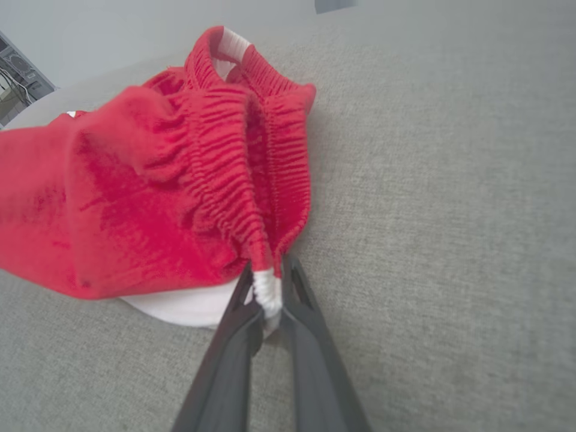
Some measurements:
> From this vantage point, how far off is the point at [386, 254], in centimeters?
10.6 centimeters
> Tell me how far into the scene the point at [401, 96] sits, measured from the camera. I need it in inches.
6.0 inches
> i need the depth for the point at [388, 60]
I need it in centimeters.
17.7 centimeters
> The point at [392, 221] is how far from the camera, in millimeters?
112 millimeters
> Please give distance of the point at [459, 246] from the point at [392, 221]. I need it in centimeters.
2.3 centimeters
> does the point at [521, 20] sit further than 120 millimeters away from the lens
yes
